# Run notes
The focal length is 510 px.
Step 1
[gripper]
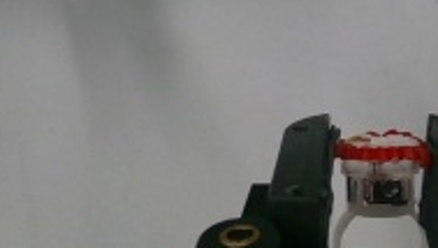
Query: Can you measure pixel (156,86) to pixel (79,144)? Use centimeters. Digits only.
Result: 3.9
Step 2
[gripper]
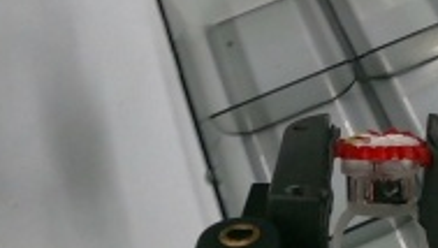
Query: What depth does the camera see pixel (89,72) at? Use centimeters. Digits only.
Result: 25.4
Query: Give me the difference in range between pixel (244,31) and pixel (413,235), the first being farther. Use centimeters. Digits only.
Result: 6.2
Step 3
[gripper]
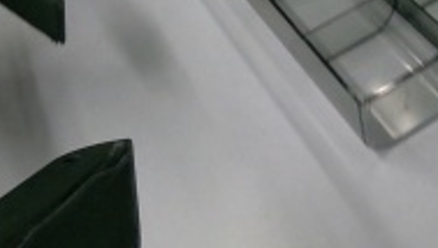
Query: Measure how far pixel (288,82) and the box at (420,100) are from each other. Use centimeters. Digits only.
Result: 7.7
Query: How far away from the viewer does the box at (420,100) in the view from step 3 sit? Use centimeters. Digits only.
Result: 20.0
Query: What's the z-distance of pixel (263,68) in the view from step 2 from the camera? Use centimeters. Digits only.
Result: 22.5
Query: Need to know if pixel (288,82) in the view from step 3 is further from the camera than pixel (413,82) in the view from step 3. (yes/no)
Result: Yes.
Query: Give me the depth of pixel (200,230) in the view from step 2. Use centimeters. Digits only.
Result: 20.4
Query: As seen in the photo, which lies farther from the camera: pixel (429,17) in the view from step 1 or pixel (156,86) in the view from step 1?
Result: pixel (156,86) in the view from step 1
